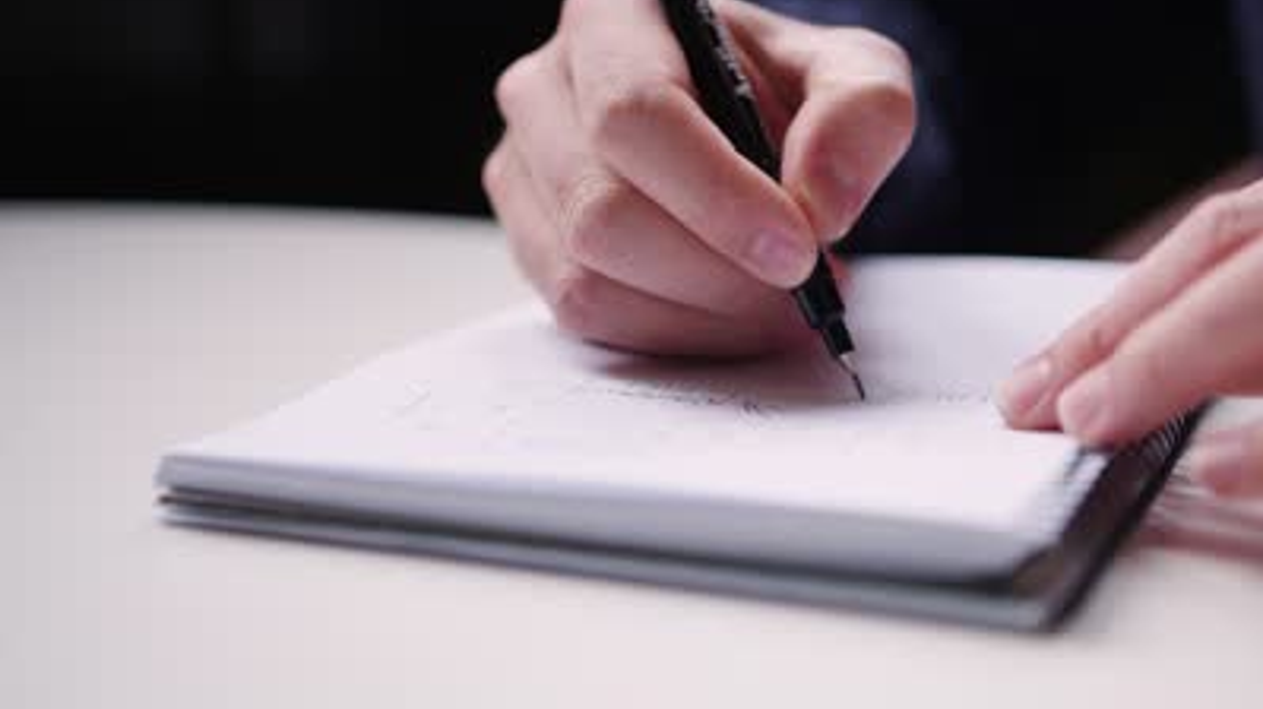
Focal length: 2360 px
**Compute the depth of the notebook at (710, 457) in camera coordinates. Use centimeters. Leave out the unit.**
43.4

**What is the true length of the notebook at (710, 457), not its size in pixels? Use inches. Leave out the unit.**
7.5

